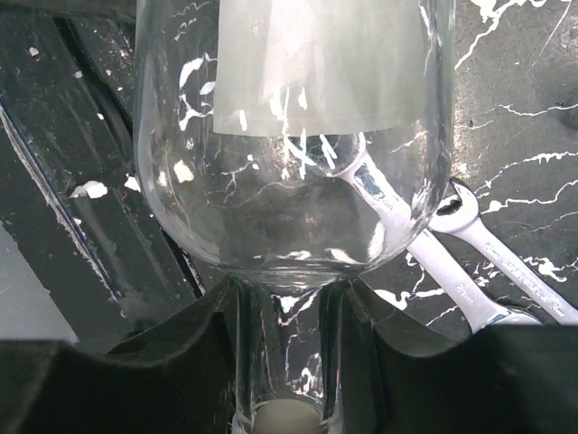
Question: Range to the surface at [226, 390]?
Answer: Approx. 0.094 metres.

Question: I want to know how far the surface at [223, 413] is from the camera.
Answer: Approx. 0.090 metres.

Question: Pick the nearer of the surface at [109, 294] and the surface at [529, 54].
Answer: The surface at [529, 54].

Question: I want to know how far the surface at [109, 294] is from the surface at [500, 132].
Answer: Approx. 0.294 metres.

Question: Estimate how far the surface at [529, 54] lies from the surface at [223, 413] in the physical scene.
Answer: Approx. 0.221 metres.

